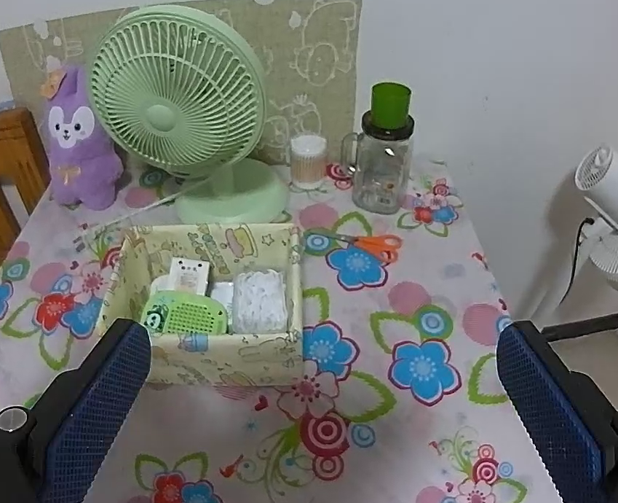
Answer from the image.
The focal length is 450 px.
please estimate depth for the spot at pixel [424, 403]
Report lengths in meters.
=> That's 0.442 m.
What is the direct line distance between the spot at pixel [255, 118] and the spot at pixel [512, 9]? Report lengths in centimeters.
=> ~44.8 cm
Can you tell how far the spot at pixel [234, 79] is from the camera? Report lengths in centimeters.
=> The spot at pixel [234, 79] sits about 42.9 cm away.
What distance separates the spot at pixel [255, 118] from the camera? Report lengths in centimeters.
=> About 47.1 cm.
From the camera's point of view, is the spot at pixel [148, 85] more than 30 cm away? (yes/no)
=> yes
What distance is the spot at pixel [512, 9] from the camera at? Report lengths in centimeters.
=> Approximately 56.9 cm.
